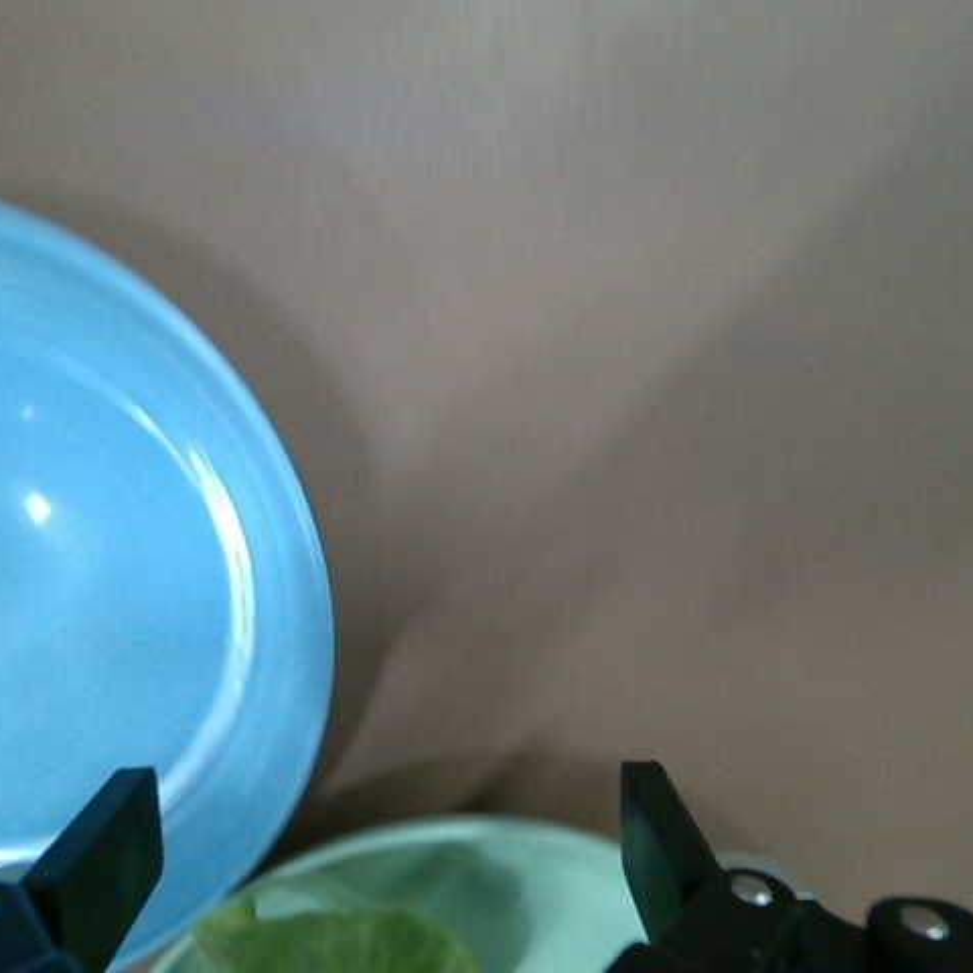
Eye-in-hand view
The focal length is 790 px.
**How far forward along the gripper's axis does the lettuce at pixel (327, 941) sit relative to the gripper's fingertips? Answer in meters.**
0.031 m

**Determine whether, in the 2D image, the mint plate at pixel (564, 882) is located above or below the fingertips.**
Below

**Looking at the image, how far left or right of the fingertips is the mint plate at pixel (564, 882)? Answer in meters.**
Right: 0.045 m

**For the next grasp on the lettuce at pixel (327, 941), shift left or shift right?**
Left

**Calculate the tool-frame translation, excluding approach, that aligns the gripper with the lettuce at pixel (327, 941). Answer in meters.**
Left: 0.019 m; down: 0.061 m

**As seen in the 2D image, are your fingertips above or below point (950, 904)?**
Above

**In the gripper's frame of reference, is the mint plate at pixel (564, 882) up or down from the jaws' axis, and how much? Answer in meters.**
Down: 0.057 m

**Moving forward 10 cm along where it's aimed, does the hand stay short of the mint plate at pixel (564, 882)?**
No

